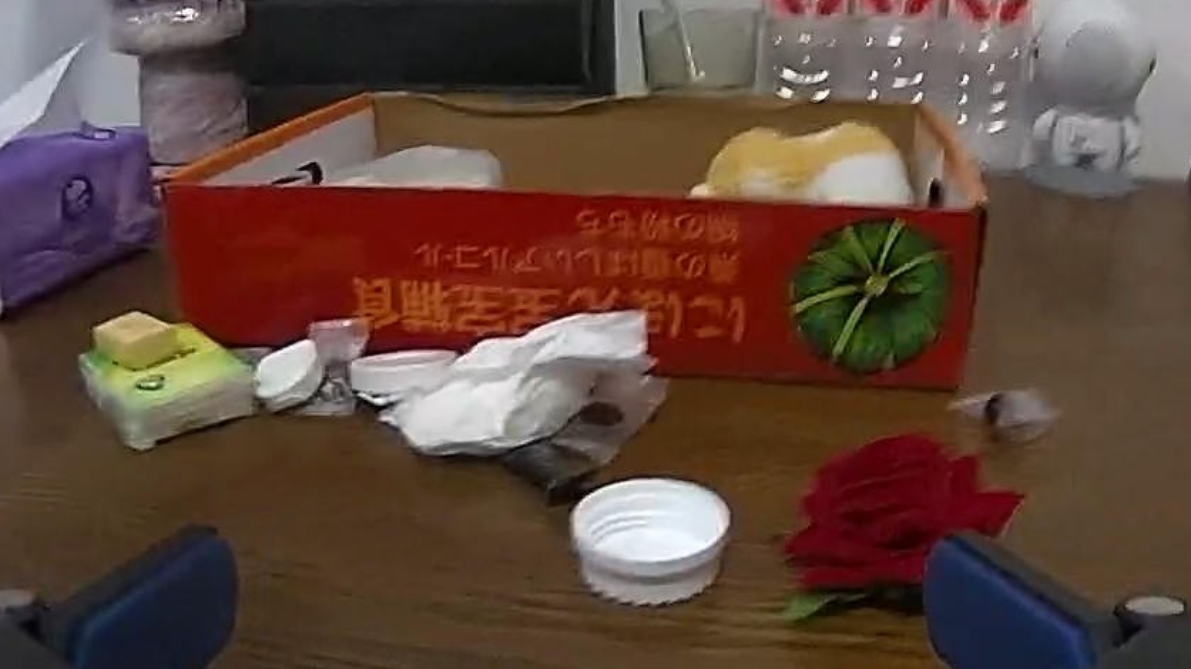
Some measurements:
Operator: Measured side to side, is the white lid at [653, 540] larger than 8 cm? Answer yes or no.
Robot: No.
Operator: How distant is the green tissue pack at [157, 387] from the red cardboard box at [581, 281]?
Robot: 0.16 m.
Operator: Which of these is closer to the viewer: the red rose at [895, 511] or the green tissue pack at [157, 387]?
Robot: The red rose.
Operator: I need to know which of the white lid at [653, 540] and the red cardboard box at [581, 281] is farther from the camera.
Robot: The red cardboard box.
